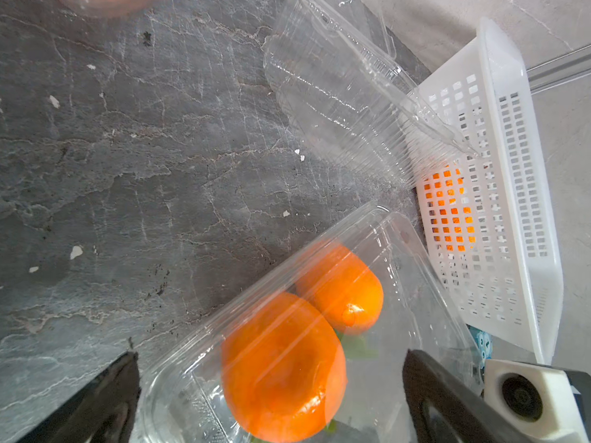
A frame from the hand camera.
Which way should the wrist camera pan, right or left, to bring the container at x=486, y=202 to the middle of the image? Answer: Right.
The container at x=486, y=202 would vanish from the frame earliest under a pan in which direction, right or left? Answer: Left.
